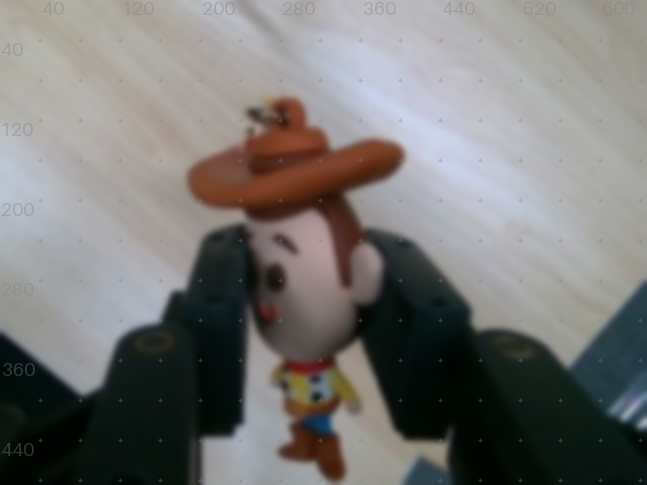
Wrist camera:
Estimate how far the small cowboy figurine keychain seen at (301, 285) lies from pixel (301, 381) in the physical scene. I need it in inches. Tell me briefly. Just about 0.8 inches.
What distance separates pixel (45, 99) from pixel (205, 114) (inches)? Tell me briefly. Approximately 3.5 inches.
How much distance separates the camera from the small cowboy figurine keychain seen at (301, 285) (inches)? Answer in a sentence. I'd say 3.7 inches.
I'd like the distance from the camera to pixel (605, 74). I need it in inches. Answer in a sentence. The depth is 12.3 inches.
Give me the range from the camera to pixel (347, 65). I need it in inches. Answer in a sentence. I'd say 11.1 inches.
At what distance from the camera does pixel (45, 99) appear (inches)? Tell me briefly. Maybe 9.9 inches.
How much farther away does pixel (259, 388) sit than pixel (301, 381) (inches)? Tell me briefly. Something like 7.2 inches.
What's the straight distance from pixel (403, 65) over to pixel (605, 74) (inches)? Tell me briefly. 4.9 inches
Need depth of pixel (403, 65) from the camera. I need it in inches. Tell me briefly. Looks like 11.4 inches.
